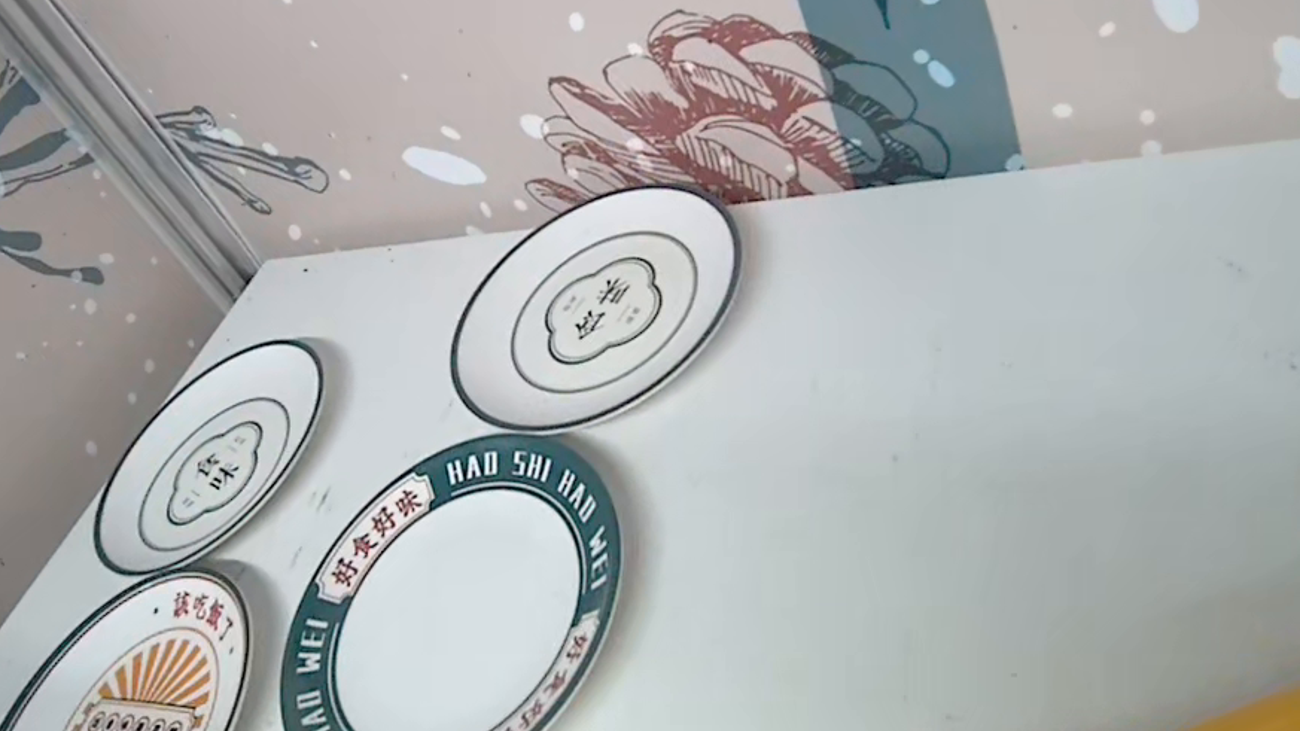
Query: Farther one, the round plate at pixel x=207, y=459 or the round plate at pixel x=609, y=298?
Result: round plate at pixel x=207, y=459
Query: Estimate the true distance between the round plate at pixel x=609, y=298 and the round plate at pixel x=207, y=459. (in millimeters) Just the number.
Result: 298
